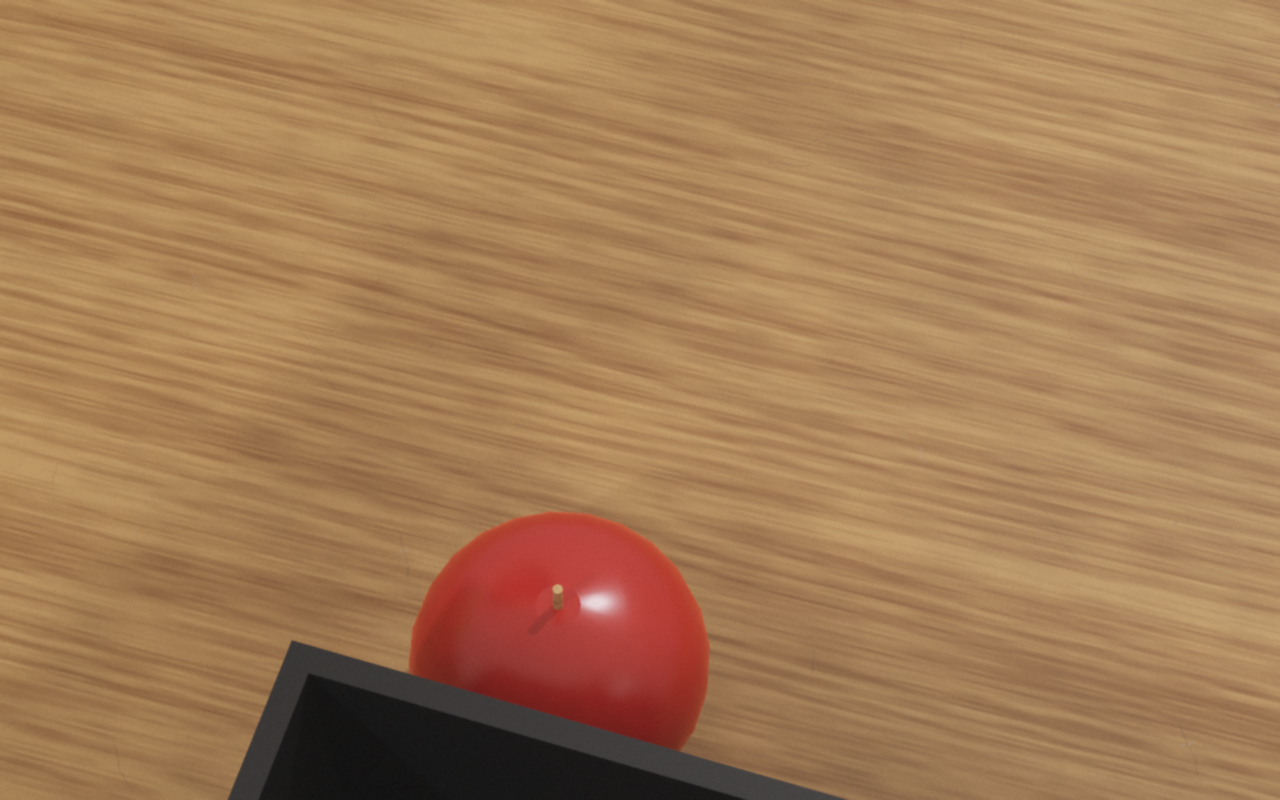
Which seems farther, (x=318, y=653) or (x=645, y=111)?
(x=645, y=111)

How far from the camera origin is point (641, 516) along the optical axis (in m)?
0.67

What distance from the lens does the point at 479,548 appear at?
1.948 feet

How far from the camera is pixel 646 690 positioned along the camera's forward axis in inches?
22.62

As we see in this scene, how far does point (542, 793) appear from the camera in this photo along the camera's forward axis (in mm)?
541

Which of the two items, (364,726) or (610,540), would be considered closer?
(364,726)

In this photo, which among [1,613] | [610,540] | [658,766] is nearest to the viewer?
[658,766]

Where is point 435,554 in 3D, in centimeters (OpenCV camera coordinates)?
(-6.0, 4.6, 66.2)

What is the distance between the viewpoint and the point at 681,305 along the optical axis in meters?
0.71

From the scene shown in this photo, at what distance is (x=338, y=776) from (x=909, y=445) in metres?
0.21

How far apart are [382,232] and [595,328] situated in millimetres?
77

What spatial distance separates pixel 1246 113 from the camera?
29.38 inches

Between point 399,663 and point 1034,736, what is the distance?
0.18 m

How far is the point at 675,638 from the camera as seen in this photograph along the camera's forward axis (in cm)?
58.3

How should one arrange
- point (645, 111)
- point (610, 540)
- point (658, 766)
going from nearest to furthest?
point (658, 766), point (610, 540), point (645, 111)

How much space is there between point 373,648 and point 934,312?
205mm

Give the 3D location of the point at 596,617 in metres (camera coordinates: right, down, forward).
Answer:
(-0.011, 0.056, 0.574)

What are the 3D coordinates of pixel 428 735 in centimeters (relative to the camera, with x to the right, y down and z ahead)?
(-5.0, 7.9, 52.8)

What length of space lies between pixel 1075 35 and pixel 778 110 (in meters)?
0.11

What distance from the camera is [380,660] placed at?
64.6 cm

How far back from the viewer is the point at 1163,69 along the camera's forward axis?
754mm

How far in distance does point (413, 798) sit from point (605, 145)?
250 millimetres

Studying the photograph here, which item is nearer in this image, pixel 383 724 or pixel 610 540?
pixel 383 724
